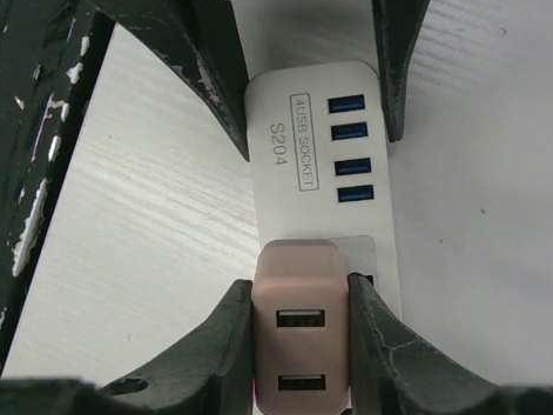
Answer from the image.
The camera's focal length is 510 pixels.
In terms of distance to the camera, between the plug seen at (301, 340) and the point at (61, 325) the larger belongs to the point at (61, 325).
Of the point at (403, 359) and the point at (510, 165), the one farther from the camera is the point at (510, 165).
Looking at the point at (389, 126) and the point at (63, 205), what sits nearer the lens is the point at (389, 126).
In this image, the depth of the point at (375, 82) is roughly 176 mm.
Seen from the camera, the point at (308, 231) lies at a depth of 179 mm.
